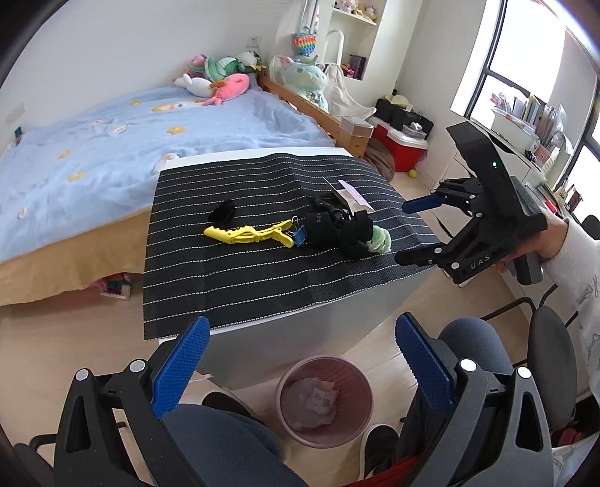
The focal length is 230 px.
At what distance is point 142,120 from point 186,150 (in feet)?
1.66

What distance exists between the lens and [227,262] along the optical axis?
0.24m

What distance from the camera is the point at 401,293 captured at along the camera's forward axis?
342 millimetres

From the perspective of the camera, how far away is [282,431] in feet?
1.61

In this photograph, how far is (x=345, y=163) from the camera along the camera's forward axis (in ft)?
1.42

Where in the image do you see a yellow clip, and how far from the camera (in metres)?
[247, 233], 0.256 metres

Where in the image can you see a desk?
[513,163]

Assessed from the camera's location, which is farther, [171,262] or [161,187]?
[161,187]

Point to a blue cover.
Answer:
(112,142)

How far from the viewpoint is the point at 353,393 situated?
0.47m

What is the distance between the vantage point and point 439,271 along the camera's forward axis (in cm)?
100.4

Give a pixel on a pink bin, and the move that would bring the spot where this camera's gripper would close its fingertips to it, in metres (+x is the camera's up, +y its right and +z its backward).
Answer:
[324,401], offset (-0.358, 0.057, -0.394)

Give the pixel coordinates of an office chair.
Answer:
(551,359)

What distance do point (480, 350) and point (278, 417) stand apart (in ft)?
1.20

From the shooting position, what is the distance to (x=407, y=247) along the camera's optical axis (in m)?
0.31

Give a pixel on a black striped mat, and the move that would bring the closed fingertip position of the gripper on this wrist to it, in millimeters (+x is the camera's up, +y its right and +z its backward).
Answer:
[262,284], offset (4, -41, -102)

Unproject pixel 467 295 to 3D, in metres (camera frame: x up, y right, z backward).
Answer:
(-0.206, 0.834, -0.944)

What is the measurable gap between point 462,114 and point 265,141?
5.479ft

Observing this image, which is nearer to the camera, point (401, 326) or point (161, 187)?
point (401, 326)

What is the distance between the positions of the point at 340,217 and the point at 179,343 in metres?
0.22

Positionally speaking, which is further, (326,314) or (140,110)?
(140,110)

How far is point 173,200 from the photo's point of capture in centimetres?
28.9

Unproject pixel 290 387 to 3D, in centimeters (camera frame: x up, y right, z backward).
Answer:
(-35.6, -3.4, -54.6)
